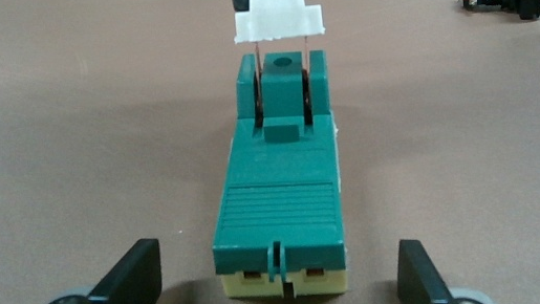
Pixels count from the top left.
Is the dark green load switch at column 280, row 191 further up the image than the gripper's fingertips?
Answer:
Yes.
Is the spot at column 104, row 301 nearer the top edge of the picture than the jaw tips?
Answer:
No.
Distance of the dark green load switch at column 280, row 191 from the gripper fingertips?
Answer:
3.8 centimeters.
